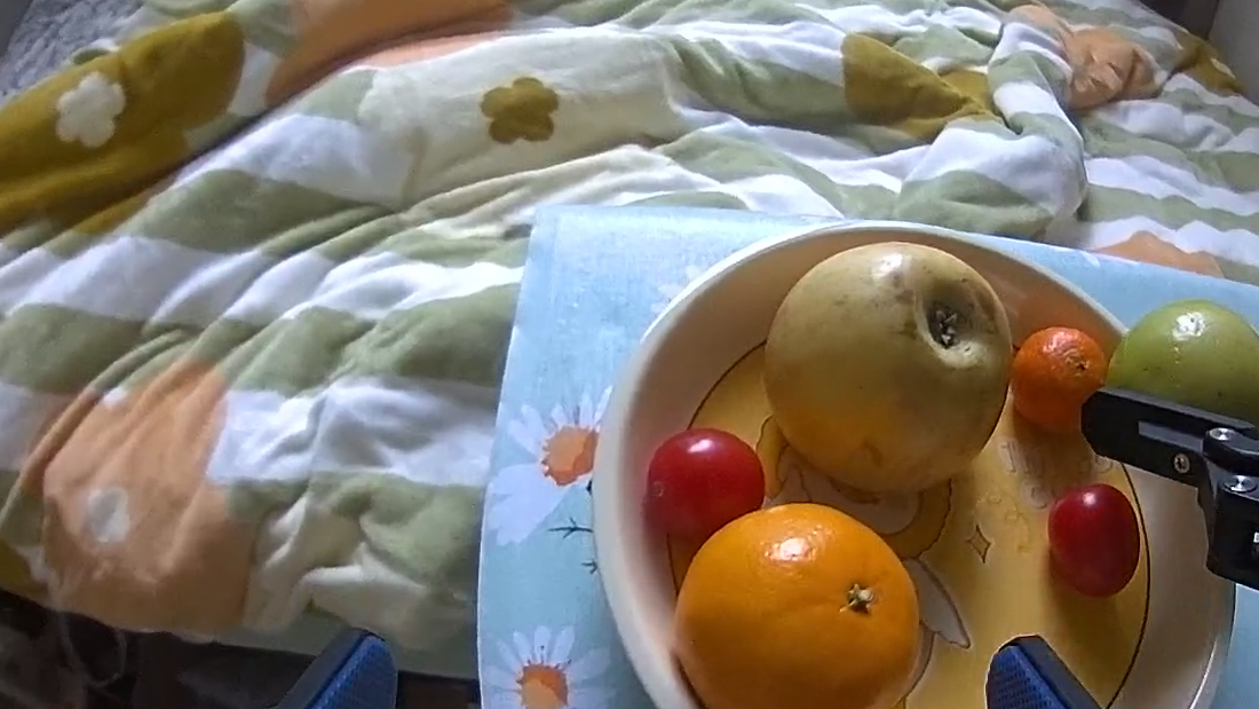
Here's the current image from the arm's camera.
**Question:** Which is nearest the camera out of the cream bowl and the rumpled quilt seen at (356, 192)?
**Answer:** cream bowl

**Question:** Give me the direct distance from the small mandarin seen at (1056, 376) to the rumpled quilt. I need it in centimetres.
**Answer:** 53.7

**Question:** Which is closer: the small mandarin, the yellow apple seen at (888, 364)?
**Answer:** yellow apple

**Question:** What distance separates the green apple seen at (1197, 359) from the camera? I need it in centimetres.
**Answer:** 15.6

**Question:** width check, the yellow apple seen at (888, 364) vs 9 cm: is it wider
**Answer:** no

